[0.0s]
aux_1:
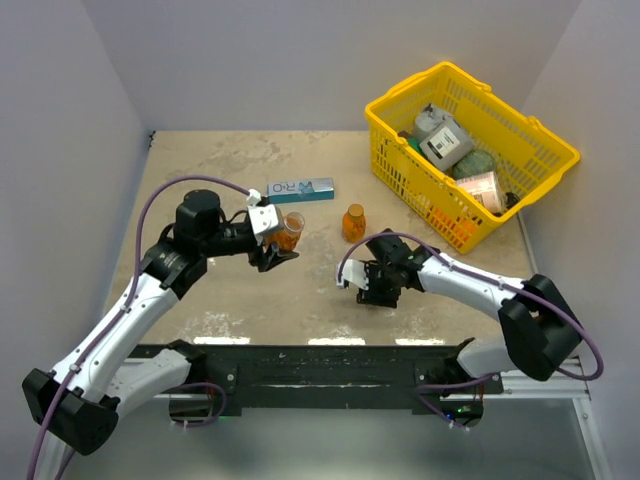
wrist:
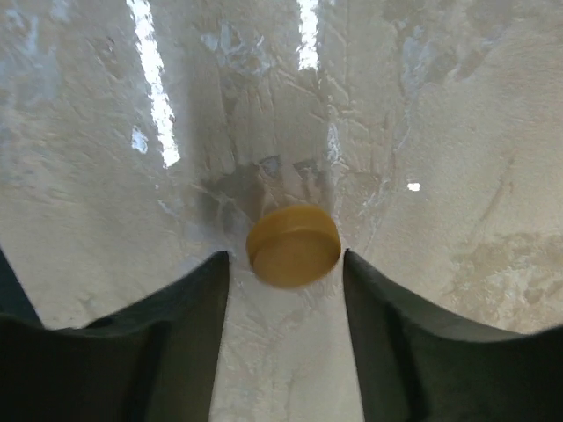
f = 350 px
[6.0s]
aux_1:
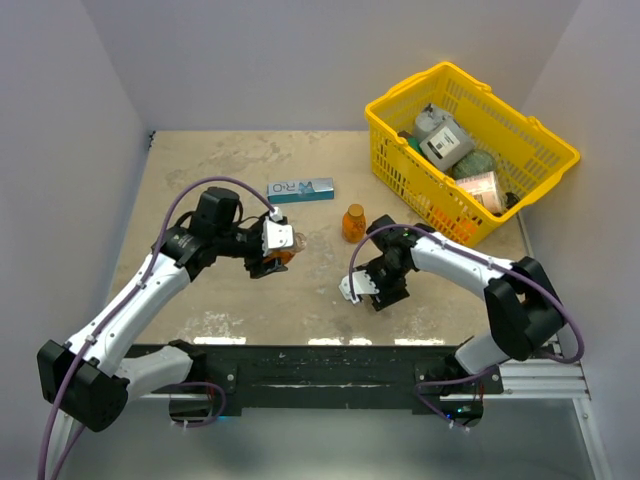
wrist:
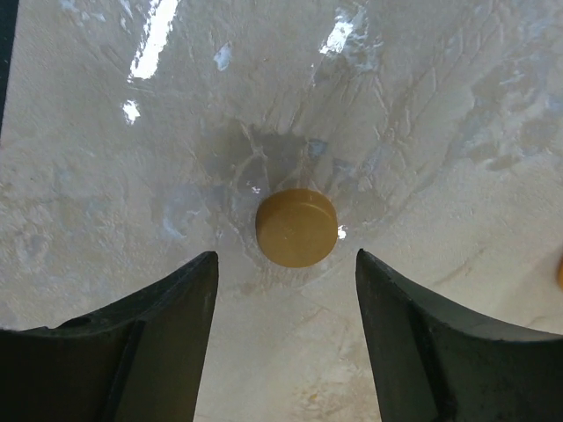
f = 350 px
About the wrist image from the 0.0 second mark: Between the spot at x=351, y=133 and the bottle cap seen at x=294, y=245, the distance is 5.3 centimeters.
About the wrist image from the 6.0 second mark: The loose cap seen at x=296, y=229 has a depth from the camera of 16.5 centimeters.
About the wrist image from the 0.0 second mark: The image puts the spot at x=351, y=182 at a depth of 15.7 centimeters.
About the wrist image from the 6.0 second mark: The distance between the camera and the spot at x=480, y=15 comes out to 13.2 centimeters.
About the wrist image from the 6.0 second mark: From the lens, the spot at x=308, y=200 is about 16.0 centimeters away.
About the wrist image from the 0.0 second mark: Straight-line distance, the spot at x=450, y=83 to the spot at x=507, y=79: 2.5 centimeters.
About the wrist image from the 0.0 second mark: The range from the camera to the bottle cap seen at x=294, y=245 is 13.9 centimeters.
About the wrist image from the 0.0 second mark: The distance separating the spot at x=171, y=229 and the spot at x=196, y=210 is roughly 1.5 centimeters.
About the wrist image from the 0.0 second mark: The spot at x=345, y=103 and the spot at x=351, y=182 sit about 3.5 centimeters from each other.
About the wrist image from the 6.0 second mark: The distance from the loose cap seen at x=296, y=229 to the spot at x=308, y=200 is 1.5 centimeters.
